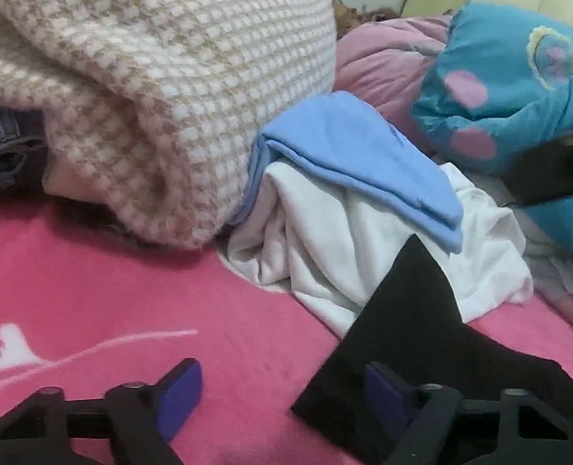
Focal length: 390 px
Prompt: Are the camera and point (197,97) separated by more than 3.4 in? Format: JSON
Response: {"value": true}

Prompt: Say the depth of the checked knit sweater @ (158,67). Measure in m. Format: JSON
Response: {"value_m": 0.170}

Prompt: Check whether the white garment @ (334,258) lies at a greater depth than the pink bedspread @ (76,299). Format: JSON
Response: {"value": true}

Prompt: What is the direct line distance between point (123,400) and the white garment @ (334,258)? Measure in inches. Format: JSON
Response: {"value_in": 6.4}

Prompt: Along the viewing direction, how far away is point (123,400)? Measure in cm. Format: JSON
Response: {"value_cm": 8.5}

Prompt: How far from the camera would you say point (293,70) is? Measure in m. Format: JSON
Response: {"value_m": 0.264}

